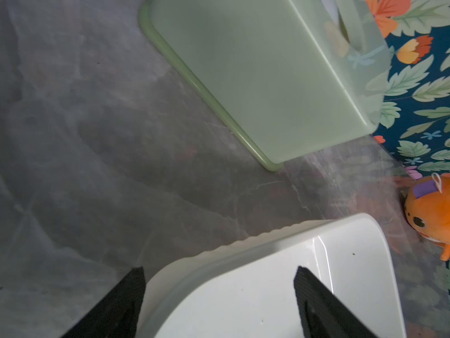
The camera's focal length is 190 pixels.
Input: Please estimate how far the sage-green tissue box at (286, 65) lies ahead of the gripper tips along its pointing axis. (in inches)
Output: around 3.0 inches
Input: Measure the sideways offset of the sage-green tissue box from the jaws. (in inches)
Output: 1.6 inches to the right
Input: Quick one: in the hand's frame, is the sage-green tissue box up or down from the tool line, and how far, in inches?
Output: 3.5 inches up
